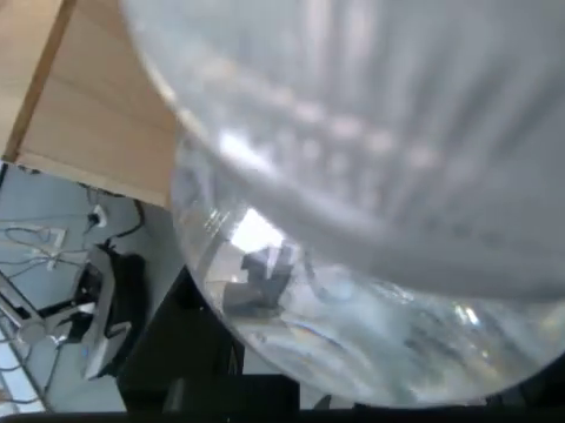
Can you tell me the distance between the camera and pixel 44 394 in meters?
2.534

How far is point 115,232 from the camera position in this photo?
2380mm

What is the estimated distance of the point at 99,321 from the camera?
1.892 meters

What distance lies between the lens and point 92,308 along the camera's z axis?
1969 mm

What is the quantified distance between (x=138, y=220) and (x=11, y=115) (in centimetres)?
173.5

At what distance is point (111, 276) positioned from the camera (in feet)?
6.244

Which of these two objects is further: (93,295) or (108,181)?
(93,295)

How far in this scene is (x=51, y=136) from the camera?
0.630 metres

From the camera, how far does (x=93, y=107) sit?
26.10 inches

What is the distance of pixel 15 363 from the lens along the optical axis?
2.829m

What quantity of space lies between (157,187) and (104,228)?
1.928 metres

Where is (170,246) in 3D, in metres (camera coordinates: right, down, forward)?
(-0.568, 0.177, 2.013)

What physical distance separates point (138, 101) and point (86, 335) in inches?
63.55

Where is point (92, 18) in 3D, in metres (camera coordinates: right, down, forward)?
(-0.302, -0.310, 0.634)

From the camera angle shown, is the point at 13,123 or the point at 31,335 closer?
the point at 13,123

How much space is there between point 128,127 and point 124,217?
5.898 ft

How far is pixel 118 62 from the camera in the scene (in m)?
0.674

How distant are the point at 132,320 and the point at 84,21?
1.624 meters

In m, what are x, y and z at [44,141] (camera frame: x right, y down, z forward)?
(-0.369, -0.109, 0.625)

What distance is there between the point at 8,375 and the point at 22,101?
2979mm
